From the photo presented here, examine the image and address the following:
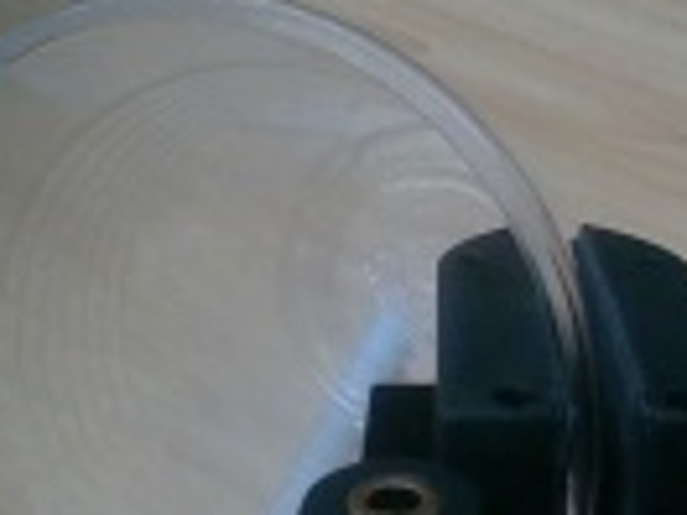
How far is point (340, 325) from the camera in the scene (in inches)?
6.50

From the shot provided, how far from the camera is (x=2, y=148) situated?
0.524 feet

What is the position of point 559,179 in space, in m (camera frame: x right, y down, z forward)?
(0.065, -0.023, 0.333)

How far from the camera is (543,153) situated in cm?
34.2

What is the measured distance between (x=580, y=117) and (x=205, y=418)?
21.3cm

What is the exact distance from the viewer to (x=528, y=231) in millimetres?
103

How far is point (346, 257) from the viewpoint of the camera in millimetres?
163

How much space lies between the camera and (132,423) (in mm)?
173

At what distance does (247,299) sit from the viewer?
168 millimetres

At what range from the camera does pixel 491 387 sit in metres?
0.08

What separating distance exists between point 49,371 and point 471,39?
0.25 metres

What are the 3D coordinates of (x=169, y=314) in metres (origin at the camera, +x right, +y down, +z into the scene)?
(-0.025, 0.009, 0.171)

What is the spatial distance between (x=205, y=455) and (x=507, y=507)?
0.325 feet

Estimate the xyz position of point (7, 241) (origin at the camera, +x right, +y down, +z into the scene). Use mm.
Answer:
(-48, -2, 168)

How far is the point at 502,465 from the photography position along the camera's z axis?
7.8cm
